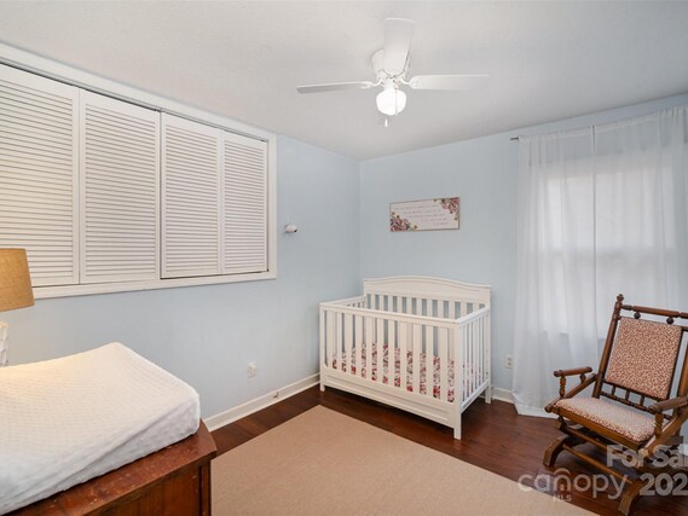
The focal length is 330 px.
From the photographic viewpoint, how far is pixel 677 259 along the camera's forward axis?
2.23 m

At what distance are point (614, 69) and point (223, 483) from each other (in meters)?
3.32

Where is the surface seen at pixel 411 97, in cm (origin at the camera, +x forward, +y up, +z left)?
(230, 111, -46)

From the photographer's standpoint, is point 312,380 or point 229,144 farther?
point 312,380

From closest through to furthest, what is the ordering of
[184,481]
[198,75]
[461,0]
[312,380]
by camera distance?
[184,481] → [461,0] → [198,75] → [312,380]

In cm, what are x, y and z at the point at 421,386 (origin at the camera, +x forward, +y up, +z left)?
(260, -100, -60)

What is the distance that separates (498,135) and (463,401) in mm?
2304

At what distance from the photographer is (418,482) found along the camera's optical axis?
6.41 feet

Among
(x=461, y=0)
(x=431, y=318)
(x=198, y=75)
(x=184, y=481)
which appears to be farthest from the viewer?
(x=431, y=318)

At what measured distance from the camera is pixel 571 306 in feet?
8.65

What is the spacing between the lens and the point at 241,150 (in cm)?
278

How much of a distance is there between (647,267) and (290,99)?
2.77 metres

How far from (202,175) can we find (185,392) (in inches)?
77.8

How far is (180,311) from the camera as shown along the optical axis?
2415mm

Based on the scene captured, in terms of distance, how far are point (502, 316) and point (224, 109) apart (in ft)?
9.54

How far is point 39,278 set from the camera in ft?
6.04

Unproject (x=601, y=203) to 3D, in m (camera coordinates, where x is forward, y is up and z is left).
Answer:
(2.51, 0.41, -1.93)

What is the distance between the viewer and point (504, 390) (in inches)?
119

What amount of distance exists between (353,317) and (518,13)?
7.73 feet

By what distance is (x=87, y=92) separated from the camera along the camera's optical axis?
199 centimetres

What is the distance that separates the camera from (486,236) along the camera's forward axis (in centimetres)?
312

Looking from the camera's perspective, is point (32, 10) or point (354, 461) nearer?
point (32, 10)

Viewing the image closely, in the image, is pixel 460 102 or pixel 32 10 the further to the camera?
pixel 460 102
